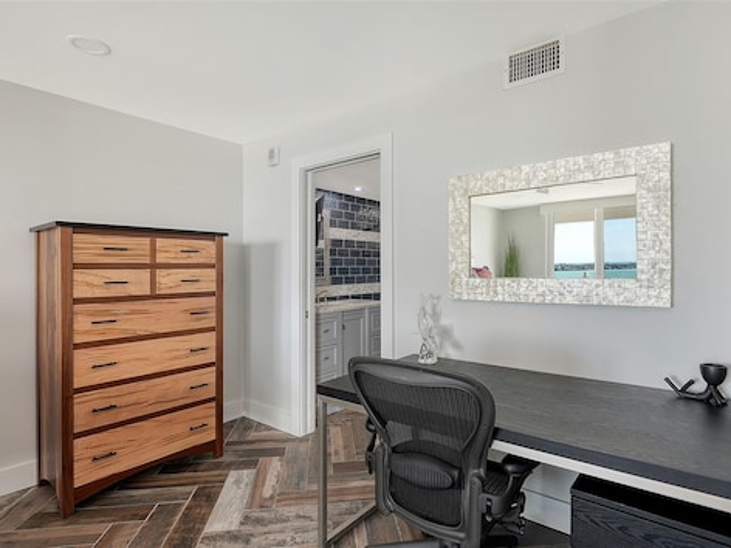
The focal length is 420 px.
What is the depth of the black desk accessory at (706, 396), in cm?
150.6
